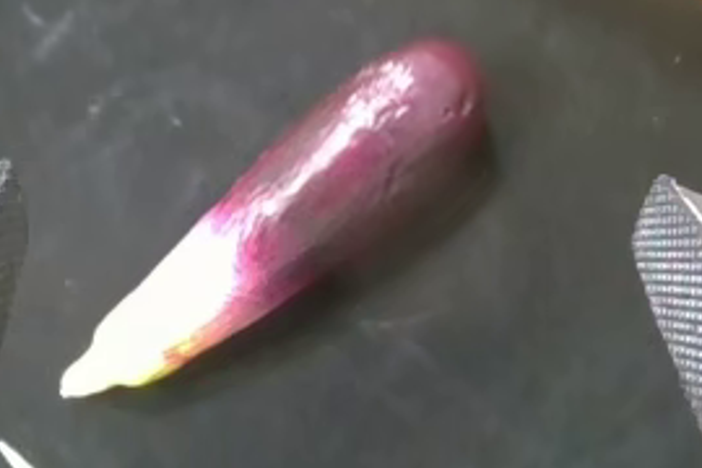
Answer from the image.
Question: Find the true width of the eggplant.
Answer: About 0.040 m.

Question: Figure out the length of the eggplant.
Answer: About 0.164 m.

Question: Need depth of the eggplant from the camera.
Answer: About 0.257 m.

